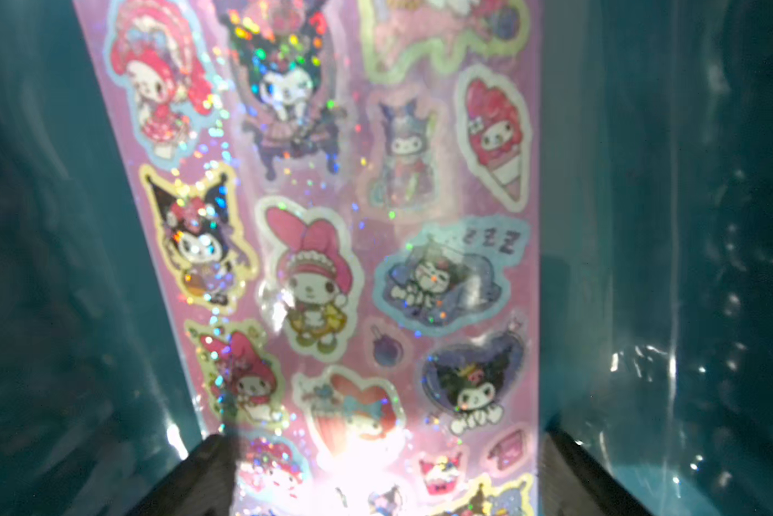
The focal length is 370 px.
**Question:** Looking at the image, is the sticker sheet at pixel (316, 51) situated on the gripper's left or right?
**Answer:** Going by the photo, left.

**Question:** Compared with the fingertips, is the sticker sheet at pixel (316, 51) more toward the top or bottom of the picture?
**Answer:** The sticker sheet at pixel (316, 51) is nearer the top of the picture than the fingertips.

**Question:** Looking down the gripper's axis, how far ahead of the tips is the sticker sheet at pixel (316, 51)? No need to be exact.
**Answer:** Approximately 1 centimetre.

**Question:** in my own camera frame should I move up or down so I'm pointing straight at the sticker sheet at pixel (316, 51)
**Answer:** Go up.

